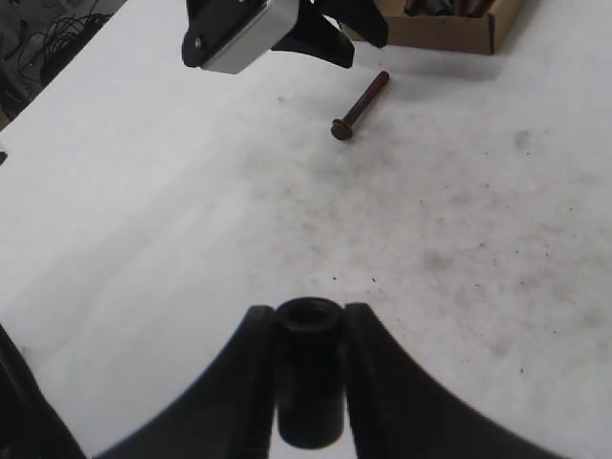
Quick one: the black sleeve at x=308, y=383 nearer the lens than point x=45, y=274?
Yes.

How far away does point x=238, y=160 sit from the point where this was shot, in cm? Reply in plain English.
Point x=238, y=160 sits 44 centimeters from the camera.

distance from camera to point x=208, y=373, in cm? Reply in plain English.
From the lens, point x=208, y=373 is about 9 centimeters away.

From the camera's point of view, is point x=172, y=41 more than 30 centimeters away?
Yes.

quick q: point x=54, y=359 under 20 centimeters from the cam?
No.

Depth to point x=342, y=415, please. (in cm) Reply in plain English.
The range from the camera to point x=342, y=415 is 12 centimeters.

